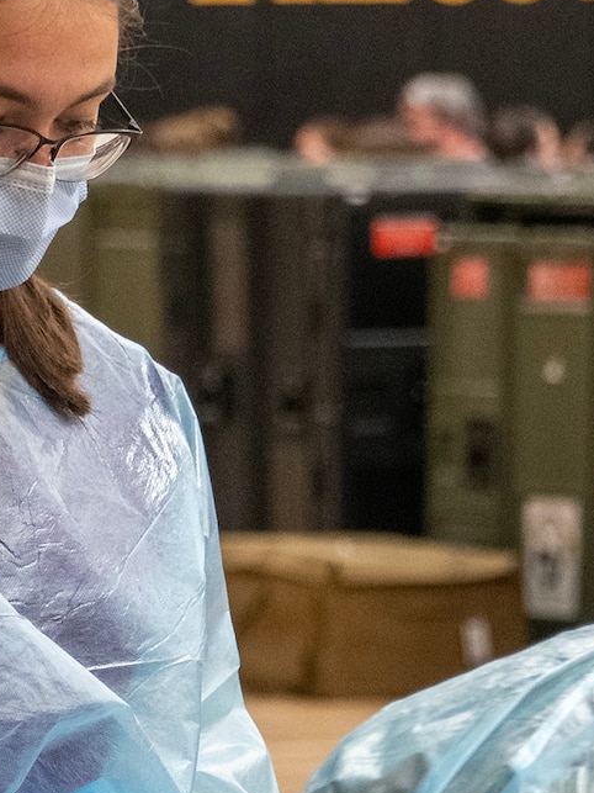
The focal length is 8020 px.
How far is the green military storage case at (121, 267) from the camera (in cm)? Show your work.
Edges: (176, 195), (176, 371)
Actual span ≈ 27.8 cm
Apparent span = 371 − 195 = 176 px
Distance from the camera = focal length × actual span ÷ apparent span = 8020 × 27.8 ÷ 176 = 1266.8 cm
